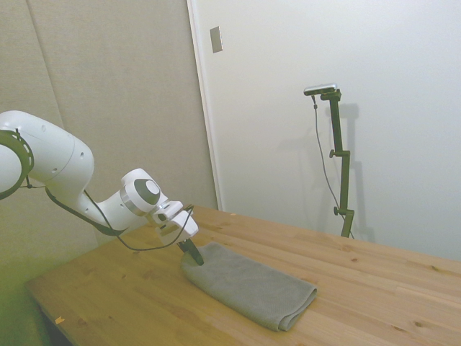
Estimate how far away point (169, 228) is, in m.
0.860
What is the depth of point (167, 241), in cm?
91.2
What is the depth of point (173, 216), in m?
0.808
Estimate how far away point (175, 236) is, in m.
0.856
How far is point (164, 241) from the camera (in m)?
0.926
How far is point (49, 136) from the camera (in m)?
0.510
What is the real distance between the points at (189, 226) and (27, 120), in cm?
45.6
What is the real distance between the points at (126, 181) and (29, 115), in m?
0.328
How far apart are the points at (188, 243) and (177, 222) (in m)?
0.098
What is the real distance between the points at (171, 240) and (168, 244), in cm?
3.3
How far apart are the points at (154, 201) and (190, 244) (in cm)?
18.5
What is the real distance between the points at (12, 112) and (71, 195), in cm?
19.5
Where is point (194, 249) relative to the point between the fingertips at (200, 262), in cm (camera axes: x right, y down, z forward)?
-1.5, -4.8, -2.2
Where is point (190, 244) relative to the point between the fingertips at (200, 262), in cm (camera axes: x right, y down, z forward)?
-2.7, -6.5, -2.8
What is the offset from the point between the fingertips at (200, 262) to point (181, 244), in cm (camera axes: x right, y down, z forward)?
-6.0, -5.6, -0.2
